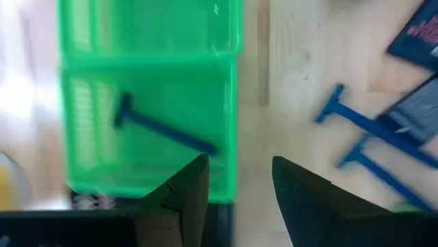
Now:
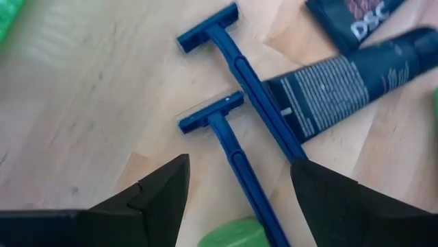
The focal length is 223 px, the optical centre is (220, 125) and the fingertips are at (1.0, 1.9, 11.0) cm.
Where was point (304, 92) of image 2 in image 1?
[413, 114]
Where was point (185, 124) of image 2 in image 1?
[338, 164]
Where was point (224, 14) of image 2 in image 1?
[337, 93]
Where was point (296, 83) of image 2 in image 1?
[404, 110]
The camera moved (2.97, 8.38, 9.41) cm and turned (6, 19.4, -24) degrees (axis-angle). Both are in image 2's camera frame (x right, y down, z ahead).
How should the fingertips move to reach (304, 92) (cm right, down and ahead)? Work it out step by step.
Match in image 1: (413, 114)
Lens distortion: small
Without the rotation = (413, 114) rotated by (-6, -19.4, 24) degrees = (297, 189)
Parallax in y = 189 - 92 = 97 px
Pixels from centre = 189 - 125 = 64 px
Depth = (focal length × move down - pixels from centre × move ahead) / parallax = (223 × 8.38 - 64 × 9.41) / 97 = (1868.74 - 602.24) / 97 = 1266.5 / 97 = 13.1 cm
Right of the camera = (x - centre x) × depth / focal length = (304 - 220) × 13.1 / 223 = 4.9 cm
Down from the camera = (y - centre y) × depth / focal length = (92 - 125) × 13.1 / 223 = -1.9 cm
From the fingertips = (right, down, depth) - fingertips = (4.9, -1.9, 13.1) - (1.0, 1.9, 11.0) = (3.9, -3.8, 2.1) cm
Between the fingers? no
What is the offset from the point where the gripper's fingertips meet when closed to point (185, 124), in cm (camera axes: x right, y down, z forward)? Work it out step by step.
Match in image 1: (338, 164)
Lens distortion: small
Without the rotation = (338, 164) rotated by (-6, -19.4, 24) degrees = (229, 210)
Parallax in y = 210 - 124 = 86 px
Pixels from centre = 210 - 125 = 85 px
Depth = (focal length × move down - pixels from centre × move ahead) / parallax = (223 × 8.38 - 85 × 9.41) / 86 = (1868.74 - 799.85) / 86 = 1068.89 / 86 = 12.4 cm
Right of the camera = (x - centre x) × depth / focal length = (185 - 220) × 12.4 / 223 = -1.9 cm
Down from the camera = (y - centre y) × depth / focal length = (124 - 125) × 12.4 / 223 = -0.1 cm
From the fingertips = (right, down, depth) - fingertips = (-1.9, -0.1, 12.4) - (1.0, 1.9, 11.0) = (-2.9, -2.0, 1.4) cm
Between the fingers? no
